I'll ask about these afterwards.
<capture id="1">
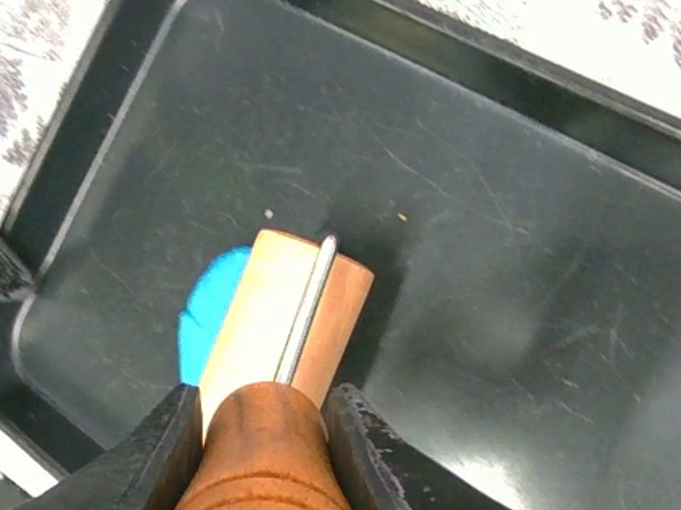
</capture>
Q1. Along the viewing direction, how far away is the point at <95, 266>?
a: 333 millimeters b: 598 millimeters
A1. a: 333 millimeters

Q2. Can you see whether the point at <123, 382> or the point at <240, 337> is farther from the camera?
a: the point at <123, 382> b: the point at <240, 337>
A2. a: the point at <123, 382>

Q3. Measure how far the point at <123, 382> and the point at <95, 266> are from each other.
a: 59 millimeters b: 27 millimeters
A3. a: 59 millimeters

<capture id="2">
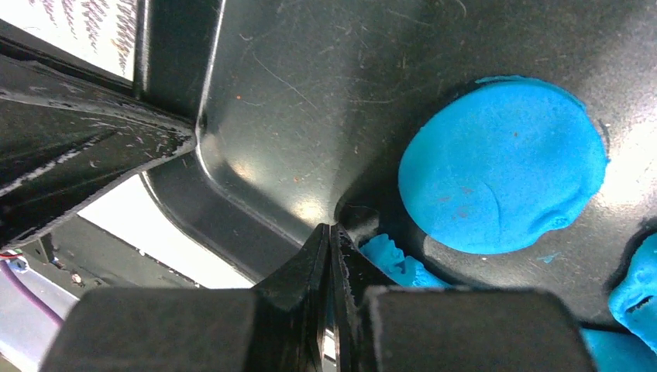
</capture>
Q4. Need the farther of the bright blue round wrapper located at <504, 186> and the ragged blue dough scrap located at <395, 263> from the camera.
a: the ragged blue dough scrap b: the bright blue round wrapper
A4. a: the ragged blue dough scrap

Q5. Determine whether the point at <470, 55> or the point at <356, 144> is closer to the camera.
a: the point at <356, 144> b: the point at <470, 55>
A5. b: the point at <470, 55>

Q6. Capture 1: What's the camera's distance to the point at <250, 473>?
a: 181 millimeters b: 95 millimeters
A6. b: 95 millimeters

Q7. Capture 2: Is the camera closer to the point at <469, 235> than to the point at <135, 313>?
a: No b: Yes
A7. a: No

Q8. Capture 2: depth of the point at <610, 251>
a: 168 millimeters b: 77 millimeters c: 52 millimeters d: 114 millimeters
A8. d: 114 millimeters

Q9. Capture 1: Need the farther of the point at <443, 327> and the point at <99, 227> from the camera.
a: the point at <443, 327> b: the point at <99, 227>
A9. b: the point at <99, 227>

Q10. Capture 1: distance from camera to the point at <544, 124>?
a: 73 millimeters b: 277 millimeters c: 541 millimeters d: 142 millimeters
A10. b: 277 millimeters

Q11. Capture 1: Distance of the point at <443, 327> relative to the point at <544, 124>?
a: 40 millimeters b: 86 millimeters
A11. b: 86 millimeters

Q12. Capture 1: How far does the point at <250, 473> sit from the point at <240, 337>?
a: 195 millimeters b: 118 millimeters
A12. b: 118 millimeters

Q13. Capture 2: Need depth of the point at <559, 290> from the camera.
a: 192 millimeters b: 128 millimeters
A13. b: 128 millimeters

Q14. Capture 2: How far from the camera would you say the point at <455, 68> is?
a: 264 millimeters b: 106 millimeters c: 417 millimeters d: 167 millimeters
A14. b: 106 millimeters

